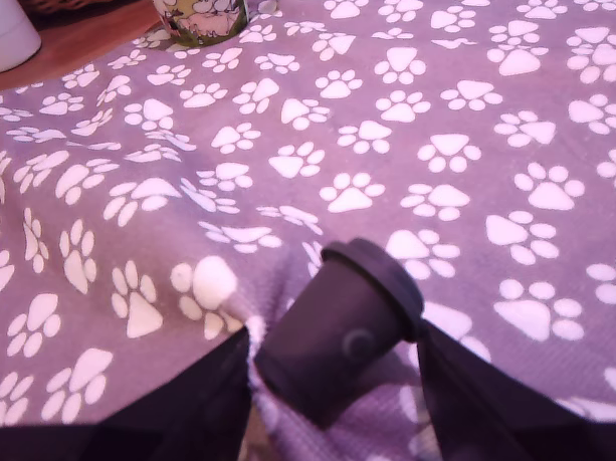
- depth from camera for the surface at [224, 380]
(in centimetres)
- about 10.1 centimetres
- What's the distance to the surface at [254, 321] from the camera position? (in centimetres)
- about 13.0 centimetres
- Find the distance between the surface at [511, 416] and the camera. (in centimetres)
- about 8.0 centimetres
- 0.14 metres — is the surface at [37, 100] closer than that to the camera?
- nope
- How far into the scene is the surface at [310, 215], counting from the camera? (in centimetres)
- about 22.3 centimetres
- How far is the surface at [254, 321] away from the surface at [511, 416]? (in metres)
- about 0.072 metres
